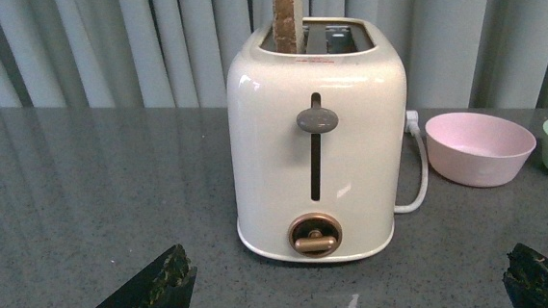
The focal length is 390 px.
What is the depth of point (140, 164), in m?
0.46
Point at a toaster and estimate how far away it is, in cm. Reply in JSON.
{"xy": [318, 115], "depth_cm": 21.5}
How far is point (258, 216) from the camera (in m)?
0.28
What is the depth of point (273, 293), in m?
0.28
